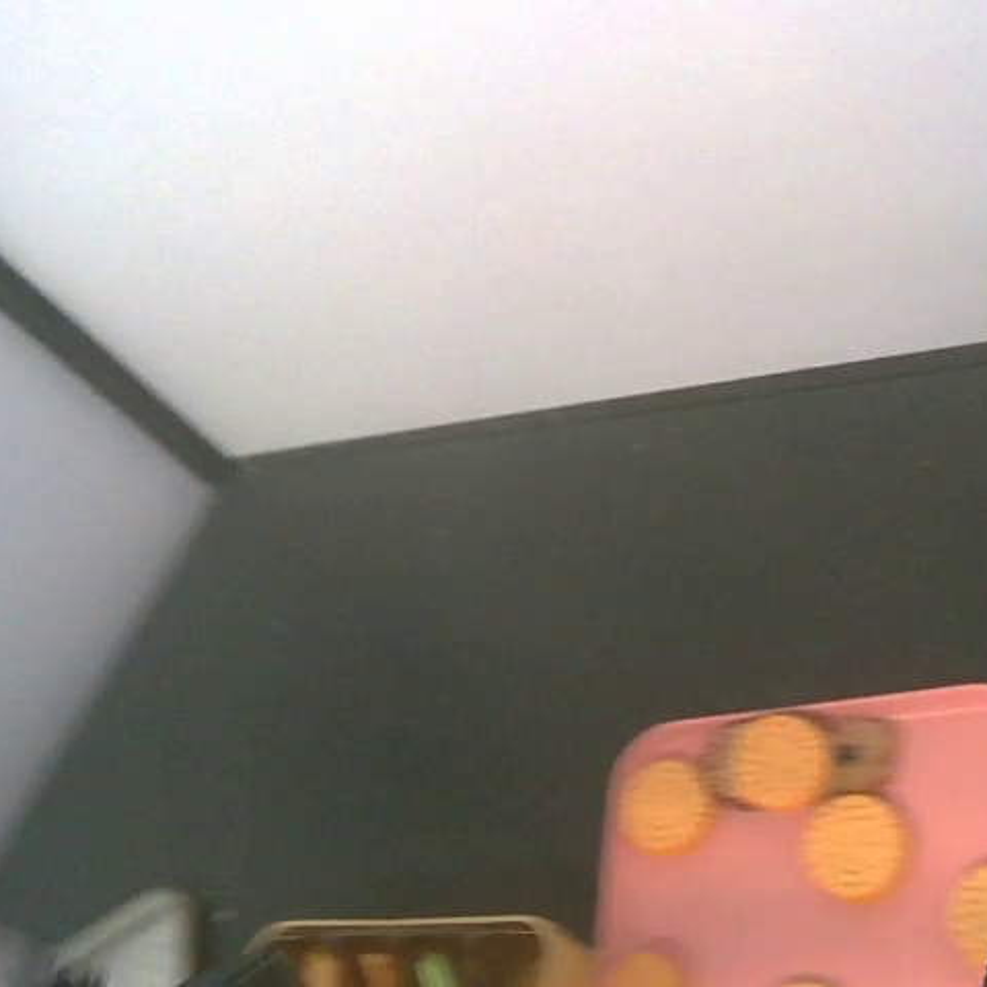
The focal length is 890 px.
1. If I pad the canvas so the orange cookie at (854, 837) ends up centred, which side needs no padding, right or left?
left
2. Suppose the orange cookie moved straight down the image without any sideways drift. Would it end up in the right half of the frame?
yes
